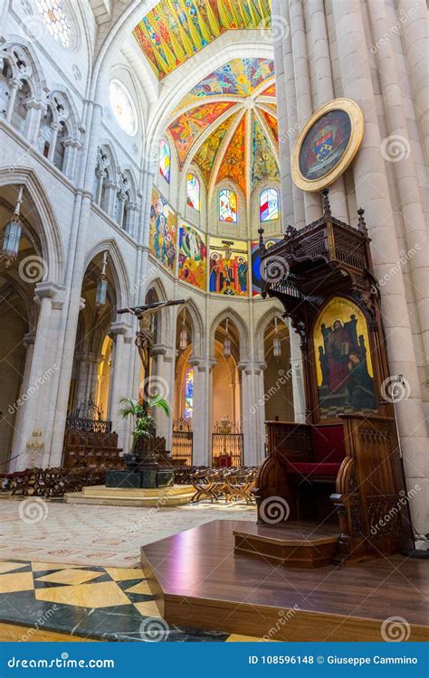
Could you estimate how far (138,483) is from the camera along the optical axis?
8805 mm

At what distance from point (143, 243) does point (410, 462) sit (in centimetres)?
1506

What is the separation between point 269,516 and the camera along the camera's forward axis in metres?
4.15

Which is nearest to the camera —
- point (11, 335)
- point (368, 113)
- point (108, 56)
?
point (368, 113)

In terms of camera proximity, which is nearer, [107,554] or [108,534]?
[107,554]

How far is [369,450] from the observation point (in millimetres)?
3648

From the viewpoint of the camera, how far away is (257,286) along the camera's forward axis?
2322cm

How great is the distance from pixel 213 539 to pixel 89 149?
13.9 m

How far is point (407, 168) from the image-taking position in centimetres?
509

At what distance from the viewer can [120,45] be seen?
1559 cm

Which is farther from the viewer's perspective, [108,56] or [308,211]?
[108,56]

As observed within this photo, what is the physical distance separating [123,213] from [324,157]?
491 inches

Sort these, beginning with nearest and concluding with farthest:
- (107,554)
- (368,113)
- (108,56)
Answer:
(107,554)
(368,113)
(108,56)

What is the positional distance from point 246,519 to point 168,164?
19577 millimetres

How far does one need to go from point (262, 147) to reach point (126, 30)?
1094 centimetres

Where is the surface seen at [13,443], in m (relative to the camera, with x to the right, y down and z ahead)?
(-8.08, 4.19, 15.99)

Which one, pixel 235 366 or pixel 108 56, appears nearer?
pixel 108 56

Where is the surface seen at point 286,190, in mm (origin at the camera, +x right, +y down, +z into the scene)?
(1298, -2686, 7195)

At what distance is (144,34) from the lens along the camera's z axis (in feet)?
57.7

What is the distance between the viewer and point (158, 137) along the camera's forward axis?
19016 millimetres

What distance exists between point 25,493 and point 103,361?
45.5 feet

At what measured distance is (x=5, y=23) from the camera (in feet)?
36.0

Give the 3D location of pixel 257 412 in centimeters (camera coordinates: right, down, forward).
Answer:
(234, 401, 2170)
